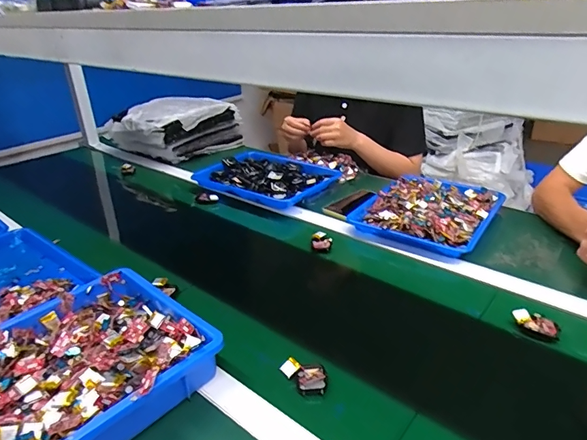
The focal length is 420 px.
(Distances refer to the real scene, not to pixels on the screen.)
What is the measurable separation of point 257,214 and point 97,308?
0.45 m

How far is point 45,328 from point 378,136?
953mm

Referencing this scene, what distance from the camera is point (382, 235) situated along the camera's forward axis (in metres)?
0.81

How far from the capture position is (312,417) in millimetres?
488

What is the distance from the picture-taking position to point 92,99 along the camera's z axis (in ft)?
4.31

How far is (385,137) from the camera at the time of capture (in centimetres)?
120.7

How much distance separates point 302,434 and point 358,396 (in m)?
0.09

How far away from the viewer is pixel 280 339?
2.314 ft

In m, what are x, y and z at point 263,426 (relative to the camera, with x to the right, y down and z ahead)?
(-0.032, 0.226, 0.464)

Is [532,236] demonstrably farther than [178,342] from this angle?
Yes

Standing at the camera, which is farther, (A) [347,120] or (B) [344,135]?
(A) [347,120]

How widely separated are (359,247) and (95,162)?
1.05 metres

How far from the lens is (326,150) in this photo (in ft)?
3.62

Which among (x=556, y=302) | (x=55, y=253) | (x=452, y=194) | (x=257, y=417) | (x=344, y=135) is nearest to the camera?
(x=257, y=417)

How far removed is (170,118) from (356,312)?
0.79 m

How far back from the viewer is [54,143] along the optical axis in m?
1.91

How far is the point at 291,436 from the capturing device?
0.45 meters

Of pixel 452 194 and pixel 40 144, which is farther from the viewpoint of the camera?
pixel 40 144

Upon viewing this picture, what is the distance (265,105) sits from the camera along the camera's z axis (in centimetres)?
242.1

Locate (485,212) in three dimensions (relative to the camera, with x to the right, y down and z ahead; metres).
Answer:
(0.388, -0.014, 0.855)

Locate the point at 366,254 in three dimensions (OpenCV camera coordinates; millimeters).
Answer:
(137, 65, 801)

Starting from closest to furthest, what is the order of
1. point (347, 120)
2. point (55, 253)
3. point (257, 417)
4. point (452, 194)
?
point (257, 417)
point (55, 253)
point (452, 194)
point (347, 120)

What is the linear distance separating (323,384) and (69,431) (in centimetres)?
27.4
